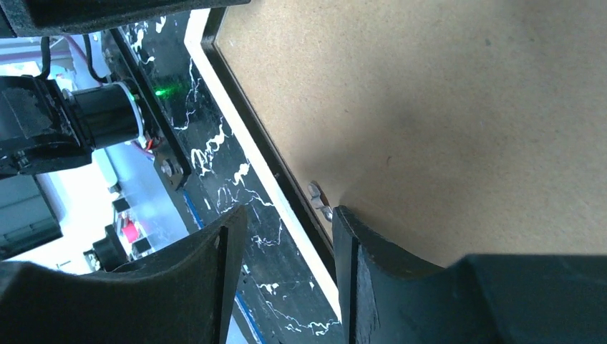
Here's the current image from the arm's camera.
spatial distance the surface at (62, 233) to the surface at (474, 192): 2318 mm.
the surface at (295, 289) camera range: 244 mm.
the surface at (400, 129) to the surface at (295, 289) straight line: 175 mm.
